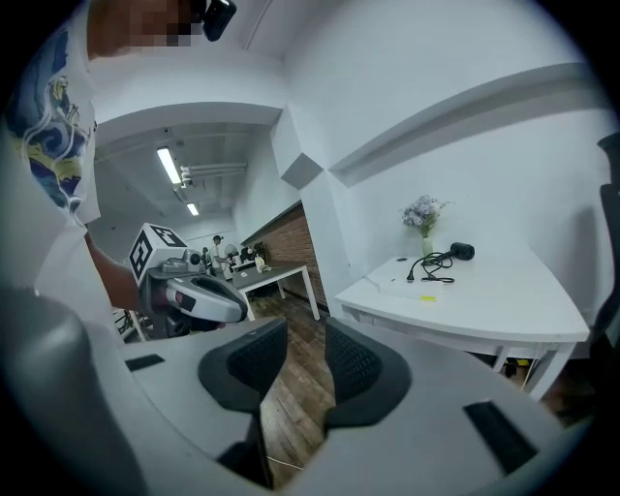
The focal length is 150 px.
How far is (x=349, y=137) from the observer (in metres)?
0.851

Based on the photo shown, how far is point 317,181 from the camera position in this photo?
3.915 feet

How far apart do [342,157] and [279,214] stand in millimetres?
1433

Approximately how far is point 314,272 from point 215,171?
3.105 m

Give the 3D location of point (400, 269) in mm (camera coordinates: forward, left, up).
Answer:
(708, -486, -134)

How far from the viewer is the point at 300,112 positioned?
1.006 metres

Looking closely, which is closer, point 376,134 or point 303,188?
point 376,134

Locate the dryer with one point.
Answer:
[462, 251]

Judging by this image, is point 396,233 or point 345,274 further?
point 345,274

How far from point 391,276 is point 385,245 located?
42.3 cm

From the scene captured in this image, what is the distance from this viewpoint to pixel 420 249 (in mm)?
810

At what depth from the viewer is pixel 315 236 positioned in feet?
4.674

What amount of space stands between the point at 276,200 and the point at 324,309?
1.774 m

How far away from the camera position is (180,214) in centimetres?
461.6

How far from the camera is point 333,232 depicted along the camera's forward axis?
3.868 feet

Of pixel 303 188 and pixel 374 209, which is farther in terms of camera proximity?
pixel 303 188

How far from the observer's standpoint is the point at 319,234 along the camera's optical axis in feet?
4.474

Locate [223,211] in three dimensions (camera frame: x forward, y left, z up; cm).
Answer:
(551.2, 360.7, 138.1)
